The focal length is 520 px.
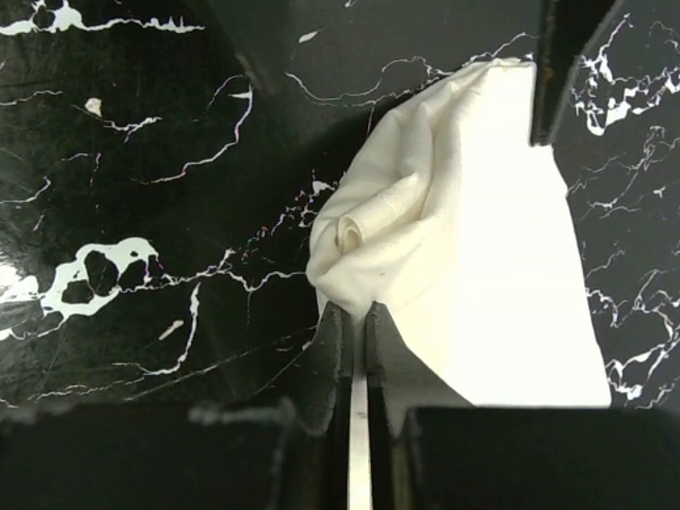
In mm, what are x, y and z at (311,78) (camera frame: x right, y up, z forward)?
(-13, 80, 233)

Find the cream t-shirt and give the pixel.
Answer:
[491, 283]

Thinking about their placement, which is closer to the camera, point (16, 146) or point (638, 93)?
point (16, 146)

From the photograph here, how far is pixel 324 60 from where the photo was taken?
0.23 metres

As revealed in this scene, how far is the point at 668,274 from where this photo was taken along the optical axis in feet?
1.33

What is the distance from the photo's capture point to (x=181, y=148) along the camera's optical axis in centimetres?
20.9

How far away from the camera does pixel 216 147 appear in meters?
0.21

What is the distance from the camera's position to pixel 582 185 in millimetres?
337

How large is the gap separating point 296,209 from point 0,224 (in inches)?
4.43

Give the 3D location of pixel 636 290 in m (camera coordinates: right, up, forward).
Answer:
(0.228, -0.027, 0.383)

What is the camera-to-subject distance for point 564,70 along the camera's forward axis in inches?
4.24

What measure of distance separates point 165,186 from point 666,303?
0.40 m

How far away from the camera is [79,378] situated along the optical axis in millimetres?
200

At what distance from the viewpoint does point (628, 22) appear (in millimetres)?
344

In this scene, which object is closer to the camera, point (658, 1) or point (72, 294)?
point (72, 294)

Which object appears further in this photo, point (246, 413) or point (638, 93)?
point (638, 93)

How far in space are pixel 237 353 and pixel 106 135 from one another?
10.4 centimetres

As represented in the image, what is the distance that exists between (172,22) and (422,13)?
12.6 centimetres
